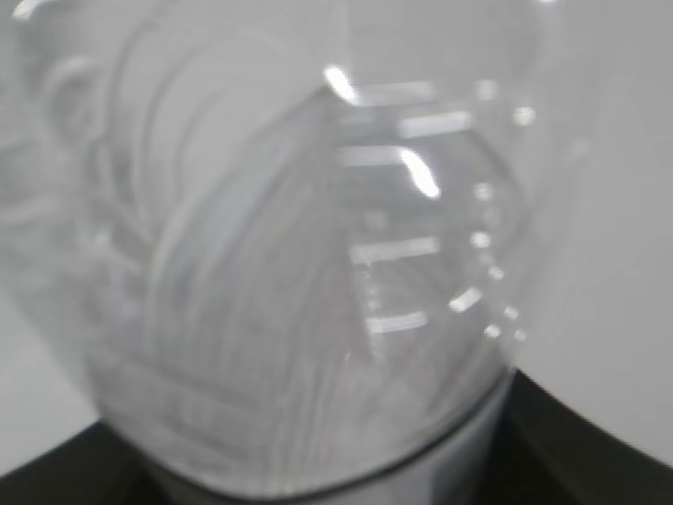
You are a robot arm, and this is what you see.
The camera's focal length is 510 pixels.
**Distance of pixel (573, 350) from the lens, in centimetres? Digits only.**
25.4

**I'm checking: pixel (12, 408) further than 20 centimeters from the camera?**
Yes

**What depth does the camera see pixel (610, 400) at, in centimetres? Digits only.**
24.3

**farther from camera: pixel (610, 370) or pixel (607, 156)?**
pixel (607, 156)

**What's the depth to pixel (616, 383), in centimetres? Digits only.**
24.5

